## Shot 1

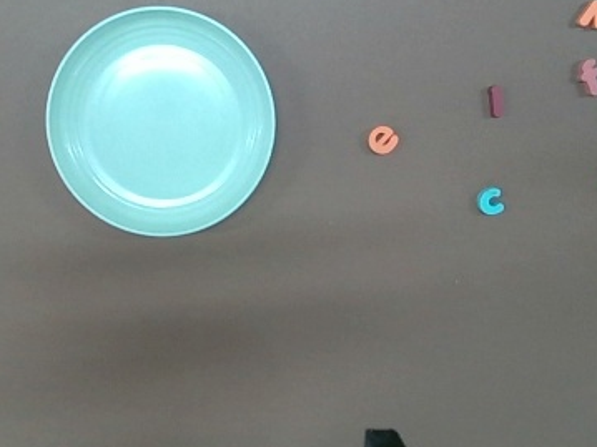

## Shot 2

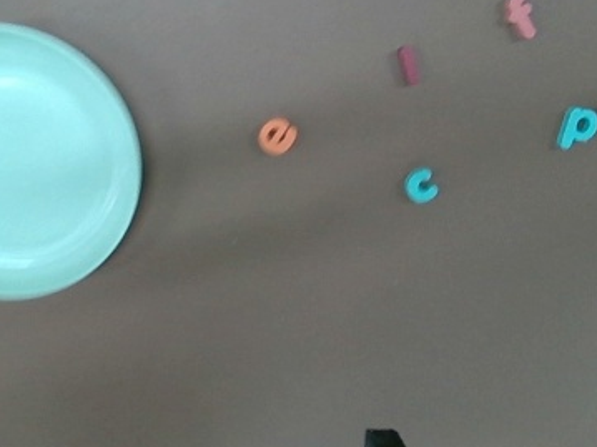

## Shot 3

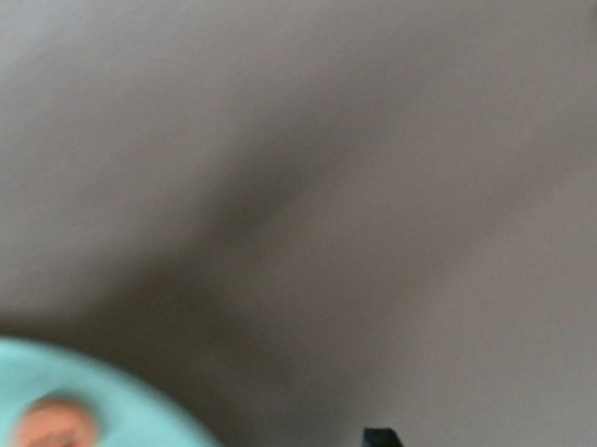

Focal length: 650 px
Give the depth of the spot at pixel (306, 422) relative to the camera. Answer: 23.1 centimeters
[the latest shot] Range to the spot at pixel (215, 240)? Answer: 20.8 centimeters
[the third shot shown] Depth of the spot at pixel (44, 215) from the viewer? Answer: 19.0 centimeters
